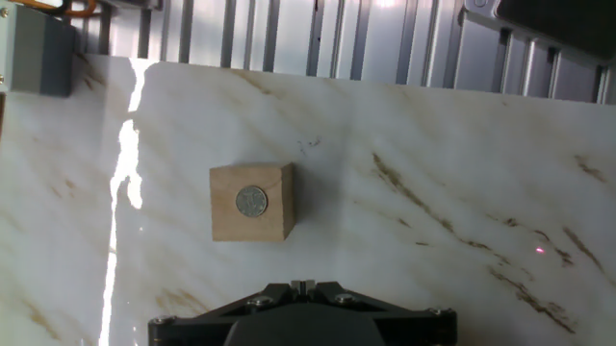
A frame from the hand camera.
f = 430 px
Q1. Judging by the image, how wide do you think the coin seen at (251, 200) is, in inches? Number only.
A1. 1.0

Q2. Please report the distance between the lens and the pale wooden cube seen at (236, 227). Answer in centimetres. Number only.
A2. 34.6

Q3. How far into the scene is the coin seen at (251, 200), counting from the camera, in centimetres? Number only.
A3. 34.1

